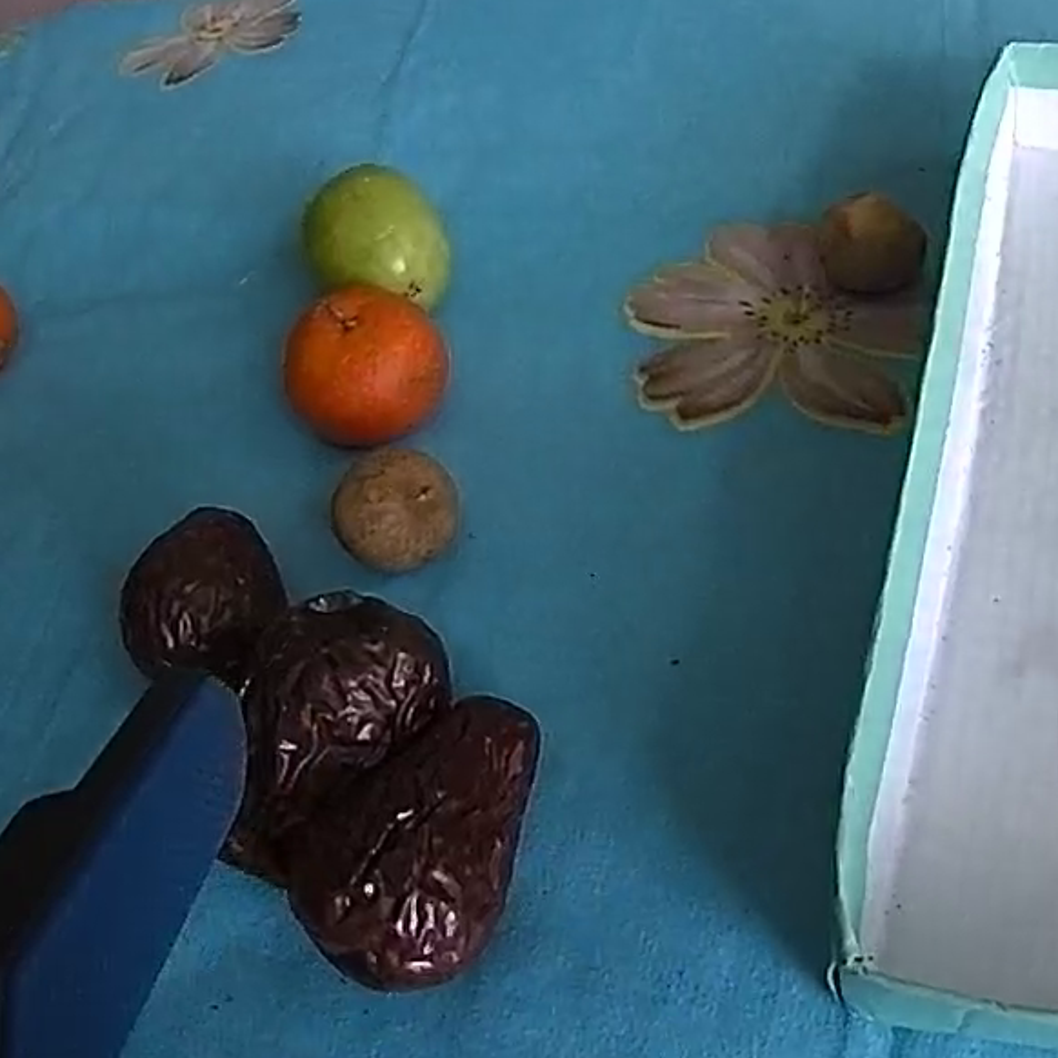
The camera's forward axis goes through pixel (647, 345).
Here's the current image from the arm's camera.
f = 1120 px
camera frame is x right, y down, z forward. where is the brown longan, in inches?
(-2.0, 1.0, 8.8)
